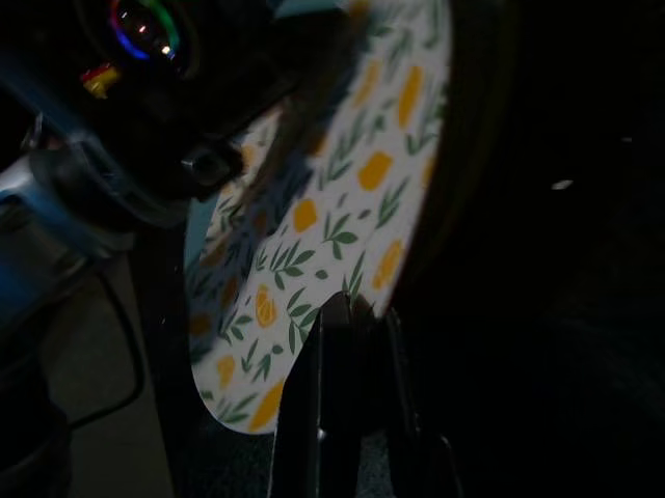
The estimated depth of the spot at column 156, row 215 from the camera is 18 cm.
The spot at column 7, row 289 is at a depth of 17 cm.
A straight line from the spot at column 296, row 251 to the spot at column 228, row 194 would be 10 cm long.
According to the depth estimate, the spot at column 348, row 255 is 13 cm from the camera.
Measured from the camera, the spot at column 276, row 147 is 20 cm away.
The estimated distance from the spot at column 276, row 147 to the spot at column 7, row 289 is 13 cm.
